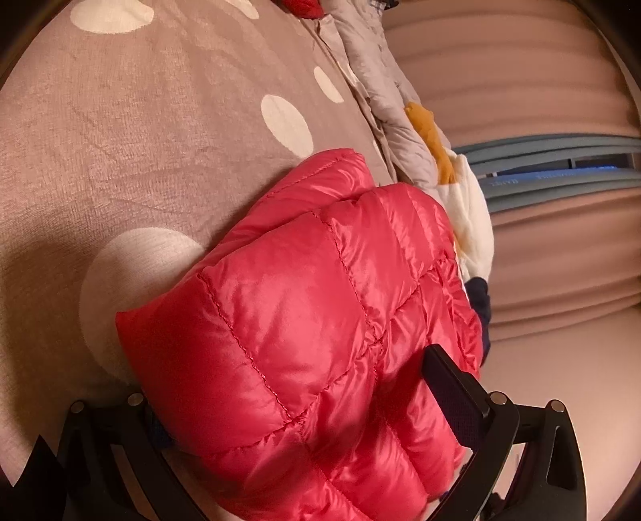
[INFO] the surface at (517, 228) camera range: 101cm
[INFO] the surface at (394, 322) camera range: 11cm
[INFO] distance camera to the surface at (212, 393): 6cm
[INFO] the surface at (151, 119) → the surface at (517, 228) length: 150cm
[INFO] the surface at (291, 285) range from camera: 8cm
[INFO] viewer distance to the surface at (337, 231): 10cm
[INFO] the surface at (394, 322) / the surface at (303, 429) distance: 6cm
